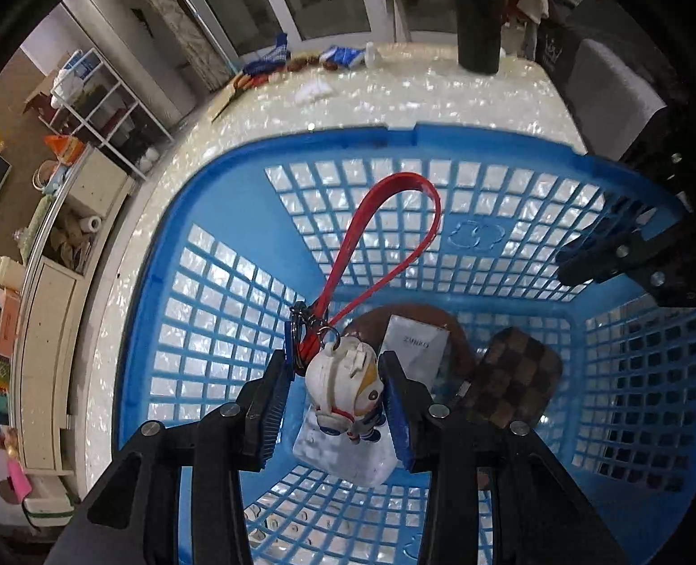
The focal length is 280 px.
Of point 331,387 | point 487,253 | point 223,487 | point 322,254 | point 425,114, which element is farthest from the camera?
point 425,114

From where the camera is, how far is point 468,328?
0.185m

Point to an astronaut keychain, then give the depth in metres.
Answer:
(347, 390), 0.094 metres

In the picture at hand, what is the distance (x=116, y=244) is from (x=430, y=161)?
154.8 cm

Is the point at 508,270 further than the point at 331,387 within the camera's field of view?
Yes

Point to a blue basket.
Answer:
(236,187)

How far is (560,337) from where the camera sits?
0.164 metres

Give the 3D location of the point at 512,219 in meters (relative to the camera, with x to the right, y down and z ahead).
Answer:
(0.079, -0.030, 0.113)

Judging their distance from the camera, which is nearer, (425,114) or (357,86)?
(425,114)

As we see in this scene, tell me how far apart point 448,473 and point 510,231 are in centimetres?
11.6

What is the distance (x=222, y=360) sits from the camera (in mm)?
134

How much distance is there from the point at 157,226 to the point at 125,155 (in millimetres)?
1651

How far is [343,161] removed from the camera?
10.1cm

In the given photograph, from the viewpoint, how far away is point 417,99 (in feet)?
0.924

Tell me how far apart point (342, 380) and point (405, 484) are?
12.9 centimetres

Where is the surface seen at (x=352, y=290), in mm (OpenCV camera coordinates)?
(3, 6, 206)

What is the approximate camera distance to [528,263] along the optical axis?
0.141 m

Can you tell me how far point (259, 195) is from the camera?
0.121 m

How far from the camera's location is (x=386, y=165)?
0.103m
